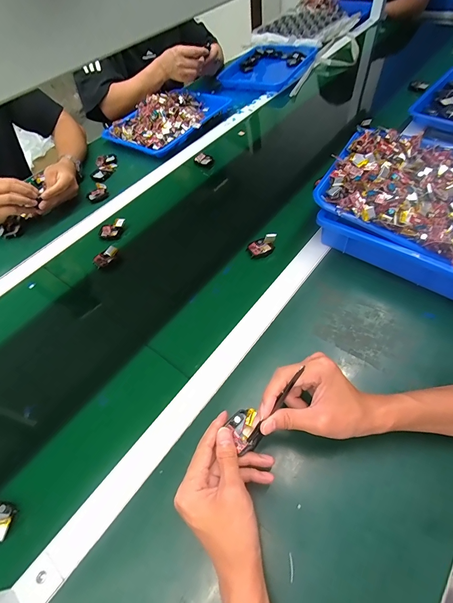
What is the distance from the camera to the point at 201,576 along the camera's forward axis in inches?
12.26

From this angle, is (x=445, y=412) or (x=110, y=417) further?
(x=110, y=417)

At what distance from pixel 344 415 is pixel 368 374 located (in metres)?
0.128

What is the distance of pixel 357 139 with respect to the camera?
0.542 metres

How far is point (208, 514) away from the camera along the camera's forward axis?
279 mm

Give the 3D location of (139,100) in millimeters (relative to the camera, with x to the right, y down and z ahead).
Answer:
(-265, -617, 927)

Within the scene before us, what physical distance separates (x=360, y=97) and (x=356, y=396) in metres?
1.730

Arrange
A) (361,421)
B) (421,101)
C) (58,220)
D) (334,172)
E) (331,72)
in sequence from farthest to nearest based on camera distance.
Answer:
(331,72), (421,101), (58,220), (334,172), (361,421)

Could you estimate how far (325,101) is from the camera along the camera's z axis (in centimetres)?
165.0

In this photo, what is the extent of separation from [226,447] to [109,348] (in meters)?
0.970

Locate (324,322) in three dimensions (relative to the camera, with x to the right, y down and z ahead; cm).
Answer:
(15.1, 3.2, 46.3)

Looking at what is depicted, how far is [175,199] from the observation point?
2.426 feet

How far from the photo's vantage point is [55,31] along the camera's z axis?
0.878 m

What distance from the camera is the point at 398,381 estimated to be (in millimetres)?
401

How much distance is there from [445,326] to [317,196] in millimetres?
275

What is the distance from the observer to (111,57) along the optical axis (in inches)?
36.15

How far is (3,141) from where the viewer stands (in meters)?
0.802

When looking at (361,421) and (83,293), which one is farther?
(83,293)

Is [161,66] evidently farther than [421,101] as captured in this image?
Yes

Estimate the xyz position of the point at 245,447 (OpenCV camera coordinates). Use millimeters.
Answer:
(21, 161, 332)

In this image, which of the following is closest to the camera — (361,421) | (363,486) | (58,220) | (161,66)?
(361,421)

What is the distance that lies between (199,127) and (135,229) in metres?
0.366

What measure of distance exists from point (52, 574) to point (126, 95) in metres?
1.108
